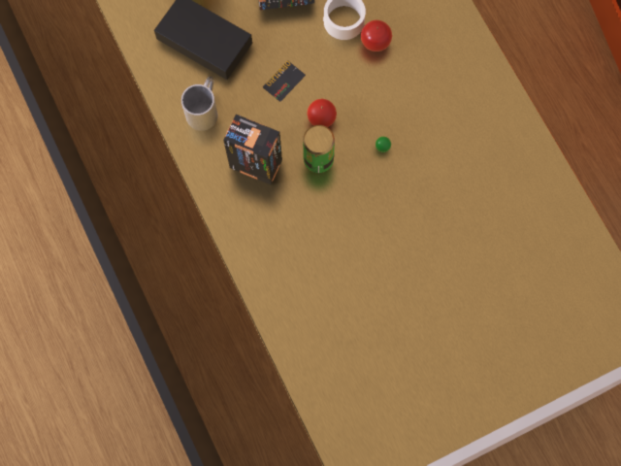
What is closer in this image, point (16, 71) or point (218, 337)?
point (16, 71)

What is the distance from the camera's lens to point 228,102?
8.087ft

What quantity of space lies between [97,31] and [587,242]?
1636 millimetres

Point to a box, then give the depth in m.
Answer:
(253, 149), 2.250 m

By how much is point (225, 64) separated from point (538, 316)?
860 millimetres

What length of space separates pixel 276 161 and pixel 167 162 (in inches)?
34.73

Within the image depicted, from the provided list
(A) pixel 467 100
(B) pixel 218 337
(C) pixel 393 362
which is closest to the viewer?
(C) pixel 393 362

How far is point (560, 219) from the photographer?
2387mm

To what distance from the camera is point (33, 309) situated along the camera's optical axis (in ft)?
10.034

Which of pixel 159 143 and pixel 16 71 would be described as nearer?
pixel 16 71

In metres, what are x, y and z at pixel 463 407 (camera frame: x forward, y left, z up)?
(2.279, -0.311, -0.355)

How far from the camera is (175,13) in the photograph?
97.38 inches

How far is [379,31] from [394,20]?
3.66 inches

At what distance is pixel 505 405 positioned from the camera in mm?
2280

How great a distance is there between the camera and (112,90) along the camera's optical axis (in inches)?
127.30

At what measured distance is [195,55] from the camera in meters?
2.455

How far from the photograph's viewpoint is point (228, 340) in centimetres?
303.2

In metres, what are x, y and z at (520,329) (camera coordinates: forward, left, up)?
(2.322, -0.436, -0.200)
